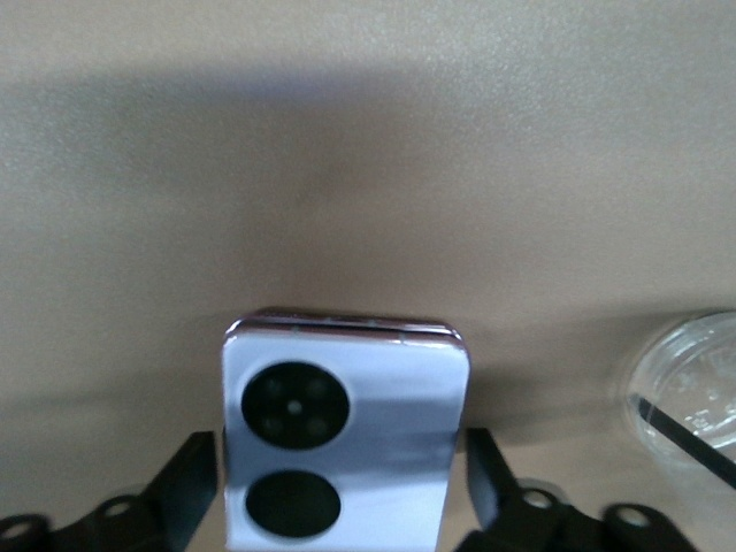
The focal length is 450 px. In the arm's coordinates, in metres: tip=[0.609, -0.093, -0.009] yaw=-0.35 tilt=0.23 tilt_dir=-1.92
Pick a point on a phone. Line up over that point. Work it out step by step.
Phone: pixel (343, 403)
Where the gripper would land: (341, 439)
Error right in the image ≈ 0.002 m
Error up in the image ≈ 0.035 m
Image right, in the arm's axes = (cos(yaw), sin(yaw)) = (cos(-0.35), sin(-0.35)) = (0.939, -0.343)
Image up, in the arm's axes = (-sin(yaw), cos(yaw)) = (0.343, 0.939)
Move = error right × image right + error up × image up = 0.002 × (0.939, -0.343) + 0.035 × (0.343, 0.939) = (0.014, 0.032) m
Target = tip + move = (0.609, -0.093) + (0.014, 0.032) = (0.623, -0.061) m
Distance to move = √(0.014² + 0.032²) = 0.035 m
Already lined up (within 0.02 m)? 0.035 ≥ 0.02, so no
